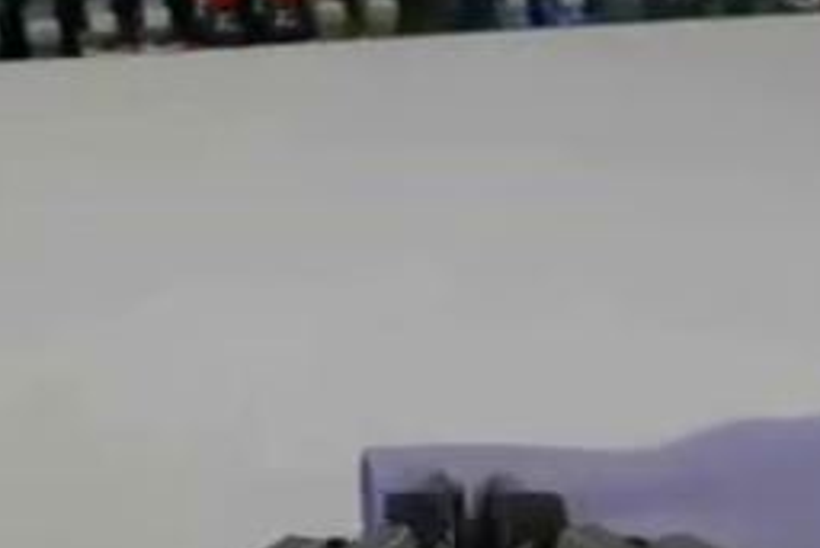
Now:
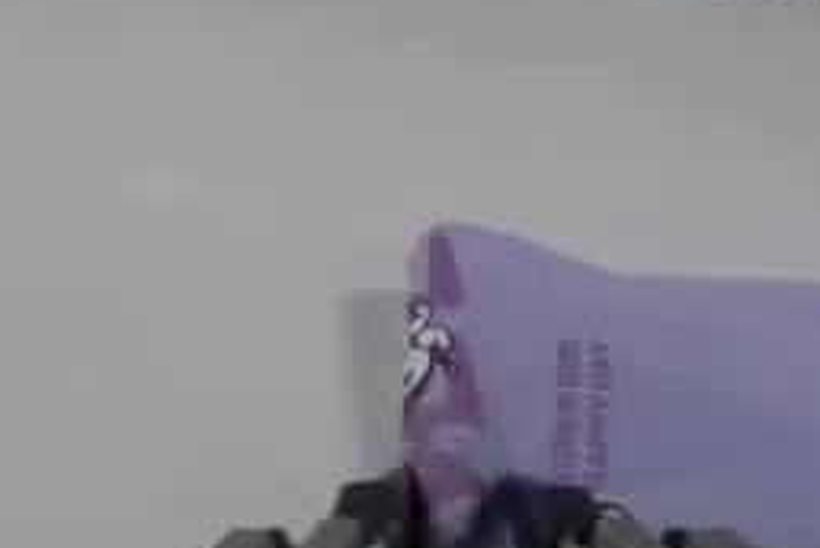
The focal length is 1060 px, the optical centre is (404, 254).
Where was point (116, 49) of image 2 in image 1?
[55, 221]
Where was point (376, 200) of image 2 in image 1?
[387, 331]
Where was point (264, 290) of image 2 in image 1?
[318, 460]
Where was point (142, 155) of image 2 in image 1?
[131, 337]
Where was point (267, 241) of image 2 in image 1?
[299, 404]
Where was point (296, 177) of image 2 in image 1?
[298, 325]
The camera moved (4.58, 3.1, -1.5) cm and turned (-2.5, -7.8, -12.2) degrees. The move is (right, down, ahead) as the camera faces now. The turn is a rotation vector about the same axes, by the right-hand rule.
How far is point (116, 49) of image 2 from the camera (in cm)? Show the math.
Match in image 1: (55, 221)
Lens distortion: small
Without the rotation = (55, 221) rotated by (2.5, 7.8, 12.2) degrees = (226, 121)
Disparity in x = 226 - 116 = 110 px
Pixels from centre = 226 - 404 = -178 px
Depth = (focal length · move right - pixels from centre · move ahead) / disparity = (1060 · 4.58 - (-178) · (-1.5)) / 110 = (4854.8 - 267) / 110 = 4587.8 / 110 = 41.7 cm
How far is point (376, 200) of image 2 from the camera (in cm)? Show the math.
Match in image 1: (387, 331)
Lens distortion: small
Without the rotation = (387, 331) rotated by (2.5, 7.8, 12.2) degrees = (520, 295)
Disparity in x = 520 - 376 = 144 px
Pixels from centre = 520 - 404 = 116 px
Depth = (focal length · move right - pixels from centre · move ahead) / disparity = (1060 · 4.58 - 116 · (-1.5)) / 144 = (4854.8 - (-174)) / 144 = 5028.8 / 144 = 34.9 cm
